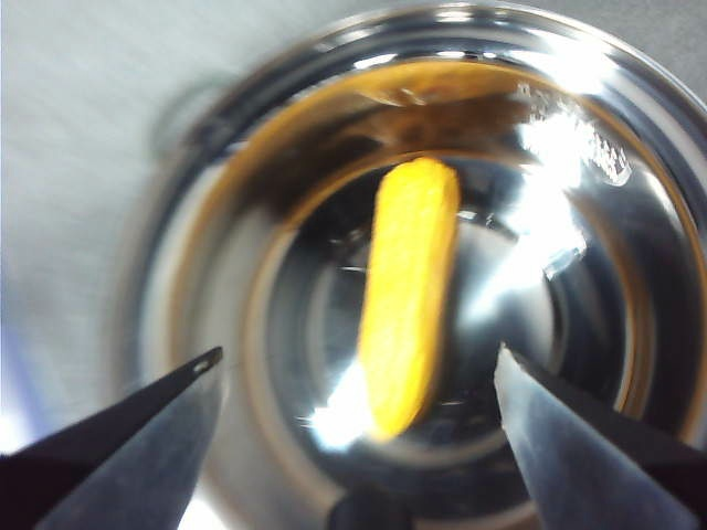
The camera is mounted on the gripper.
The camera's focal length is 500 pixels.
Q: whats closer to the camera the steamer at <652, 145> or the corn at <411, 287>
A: steamer
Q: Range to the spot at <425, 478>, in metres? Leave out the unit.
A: 0.255
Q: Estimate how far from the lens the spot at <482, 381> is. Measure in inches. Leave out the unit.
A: 10.4
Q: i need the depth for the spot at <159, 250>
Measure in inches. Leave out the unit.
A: 8.5
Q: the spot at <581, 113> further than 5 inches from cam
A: yes
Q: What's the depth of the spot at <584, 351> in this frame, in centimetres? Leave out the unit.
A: 24.9
